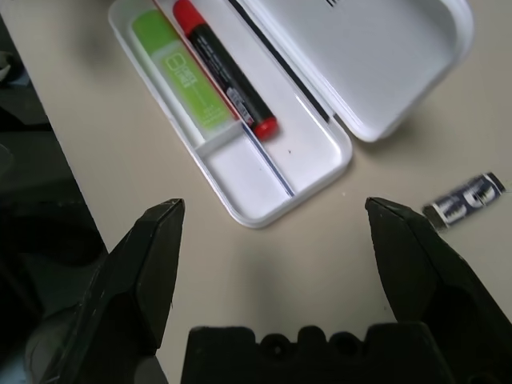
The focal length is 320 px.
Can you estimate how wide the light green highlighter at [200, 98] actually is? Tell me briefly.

Best guess: 23 millimeters.

